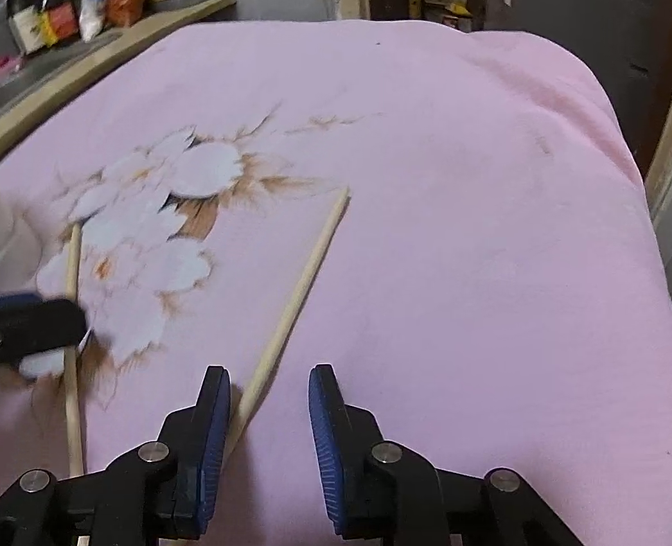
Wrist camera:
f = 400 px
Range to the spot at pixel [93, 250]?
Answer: ~16.3 centimetres
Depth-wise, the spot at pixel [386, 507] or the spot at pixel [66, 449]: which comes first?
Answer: The spot at pixel [386, 507]
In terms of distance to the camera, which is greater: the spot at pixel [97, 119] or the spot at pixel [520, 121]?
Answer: The spot at pixel [97, 119]
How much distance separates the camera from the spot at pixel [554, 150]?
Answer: ~19.6 centimetres
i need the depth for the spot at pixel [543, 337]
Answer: ~12.7 centimetres
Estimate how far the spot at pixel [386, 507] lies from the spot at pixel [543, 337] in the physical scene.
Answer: ~9.1 centimetres
